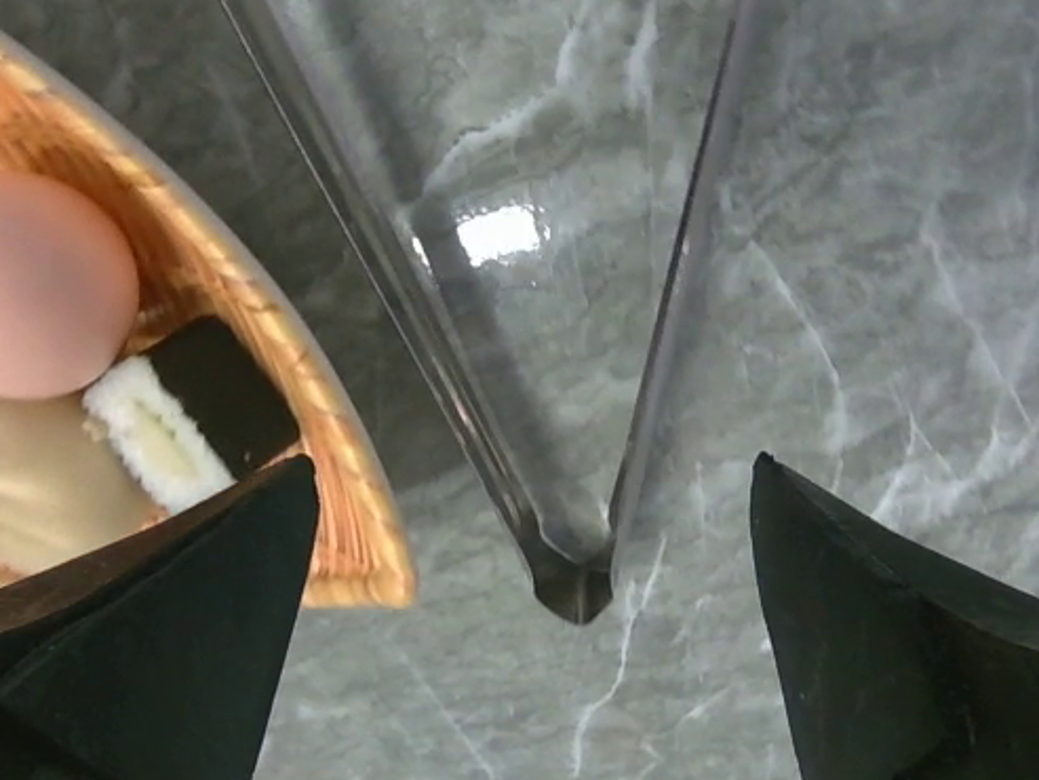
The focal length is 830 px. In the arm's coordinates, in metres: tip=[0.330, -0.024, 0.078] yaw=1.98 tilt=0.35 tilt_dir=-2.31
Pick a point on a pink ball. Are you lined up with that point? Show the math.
Pink ball: pixel (9, 275)
Spot straight below the gripper: (580, 304)
Error right in the image ≈ -0.109 m
Error up in the image ≈ 0.025 m
Image right, in the arm's axes = (cos(yaw), sin(yaw)) = (cos(1.98), sin(1.98)) = (-0.398, 0.917)
Image up, in the arm's axes = (-sin(yaw), cos(yaw)) = (-0.917, -0.398)
Move = error right × image right + error up × image up = -0.109 × (-0.398, 0.917) + 0.025 × (-0.917, -0.398) = (0.020, -0.110) m
Goal = tip + move = (0.330, -0.024) + (0.020, -0.110) = (0.350, -0.134) m
Distance to move = √(0.020² + (-0.110)²) = 0.112 m
Lined up (within 0.02 m)? 0.112 ≥ 0.02, so no
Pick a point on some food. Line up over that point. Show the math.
Food: pixel (192, 414)
Spot straight below the gripper: (580, 304)
Error right in the image ≈ -0.085 m
Error up in the image ≈ -0.013 m
Image right, in the arm's axes = (cos(yaw), sin(yaw)) = (cos(1.98), sin(1.98)) = (-0.398, 0.917)
Image up, in the arm's axes = (-sin(yaw), cos(yaw)) = (-0.917, -0.398)
Move = error right × image right + error up × image up = -0.085 × (-0.398, 0.917) + (-0.013) × (-0.917, -0.398) = (0.046, -0.073) m
Goal = tip + move = (0.330, -0.024) + (0.046, -0.073) = (0.376, -0.097) m
Distance to move = √(0.046² + (-0.073)²) = 0.086 m
Lined up before the move (within 0.02 m)? 0.086 ≥ 0.02, so no
